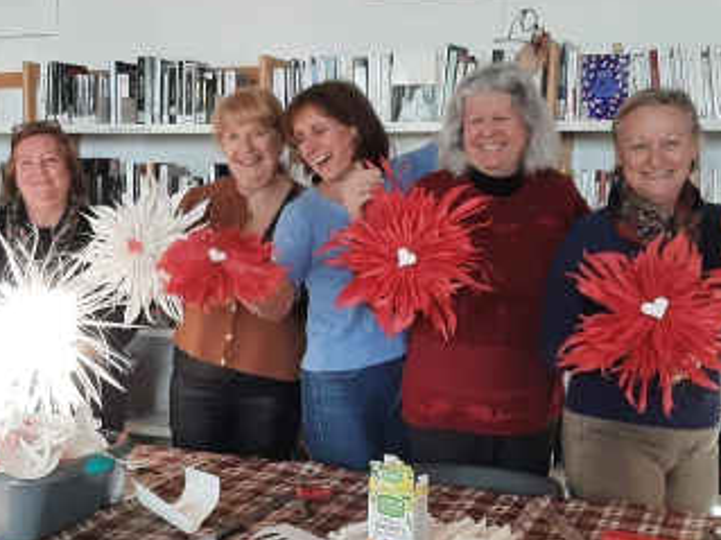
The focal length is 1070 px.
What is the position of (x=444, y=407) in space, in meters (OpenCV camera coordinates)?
(0.18, 0.31, 2.40)

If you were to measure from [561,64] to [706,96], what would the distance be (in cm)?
51

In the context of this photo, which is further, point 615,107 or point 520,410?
point 615,107

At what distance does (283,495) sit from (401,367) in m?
0.66

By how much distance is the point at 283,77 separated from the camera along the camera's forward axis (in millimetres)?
4307

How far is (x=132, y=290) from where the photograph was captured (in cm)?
195

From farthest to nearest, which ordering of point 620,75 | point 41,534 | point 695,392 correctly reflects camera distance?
point 620,75, point 695,392, point 41,534

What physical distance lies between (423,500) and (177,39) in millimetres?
3630

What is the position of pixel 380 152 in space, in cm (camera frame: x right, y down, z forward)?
(5, -30, 273)

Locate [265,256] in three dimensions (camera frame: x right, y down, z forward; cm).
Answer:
(-19, -3, 211)

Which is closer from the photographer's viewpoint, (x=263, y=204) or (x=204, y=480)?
(x=204, y=480)

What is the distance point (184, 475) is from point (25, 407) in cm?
38

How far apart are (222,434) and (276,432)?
14cm

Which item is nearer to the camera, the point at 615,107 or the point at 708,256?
the point at 708,256

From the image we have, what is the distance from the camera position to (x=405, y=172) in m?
2.62

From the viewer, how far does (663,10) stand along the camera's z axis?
4160mm

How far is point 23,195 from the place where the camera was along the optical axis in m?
2.92

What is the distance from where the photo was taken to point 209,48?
4.73 m

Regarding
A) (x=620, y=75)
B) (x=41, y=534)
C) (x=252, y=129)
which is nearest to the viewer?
(x=41, y=534)

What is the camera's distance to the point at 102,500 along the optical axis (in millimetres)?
1962

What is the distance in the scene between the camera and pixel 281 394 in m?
2.79

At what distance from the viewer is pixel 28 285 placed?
79.1 inches

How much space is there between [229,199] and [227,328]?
0.36 m
